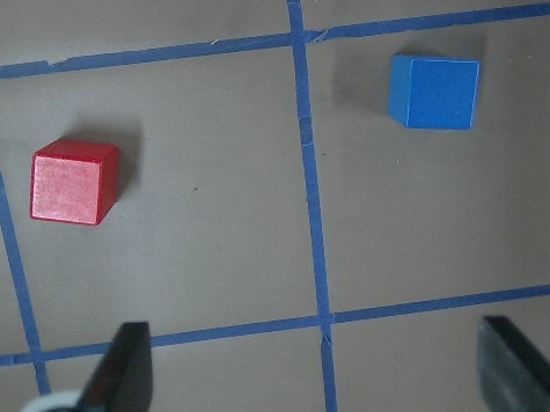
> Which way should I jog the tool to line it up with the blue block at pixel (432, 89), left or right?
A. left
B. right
B
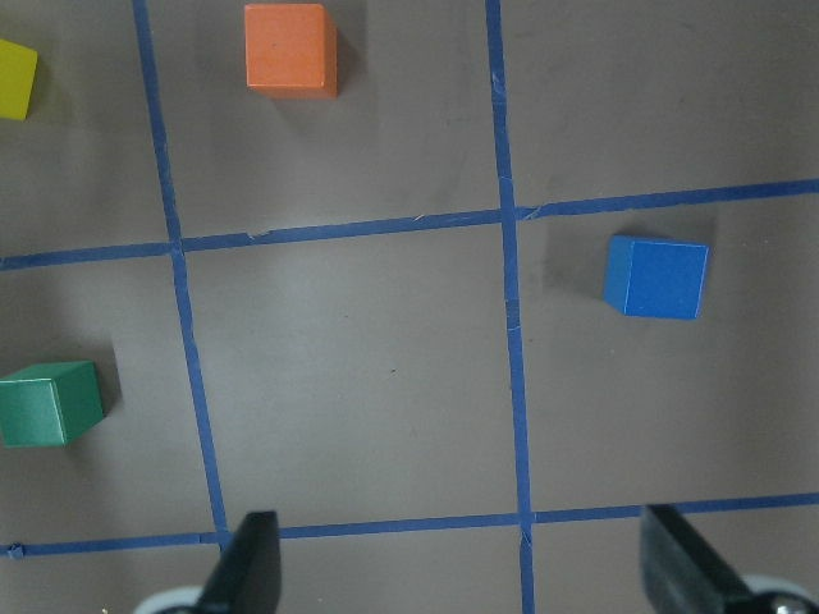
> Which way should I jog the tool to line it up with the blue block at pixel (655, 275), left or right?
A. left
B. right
B
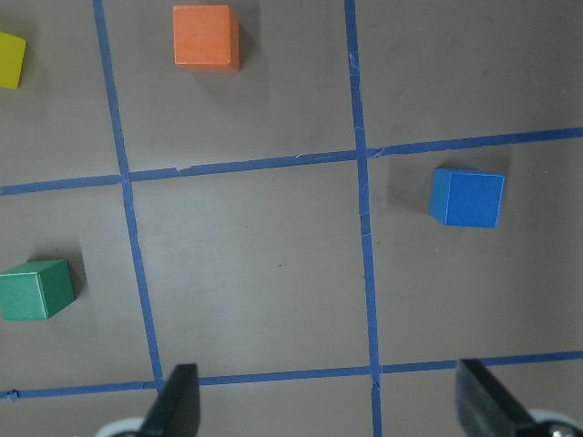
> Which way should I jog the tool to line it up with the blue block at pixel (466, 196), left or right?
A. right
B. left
A
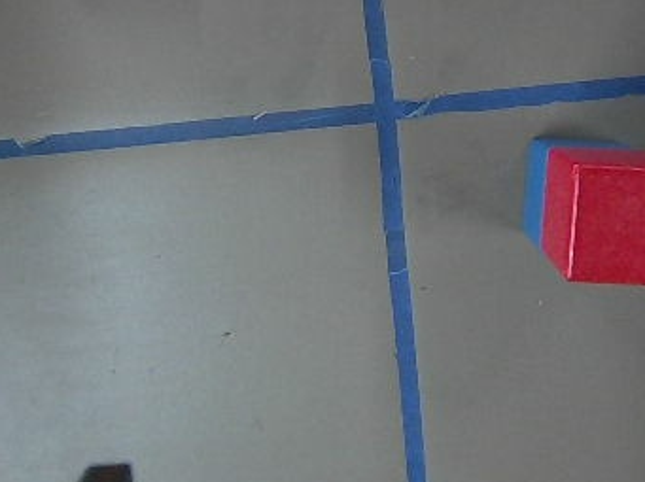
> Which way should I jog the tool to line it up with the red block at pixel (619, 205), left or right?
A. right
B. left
A
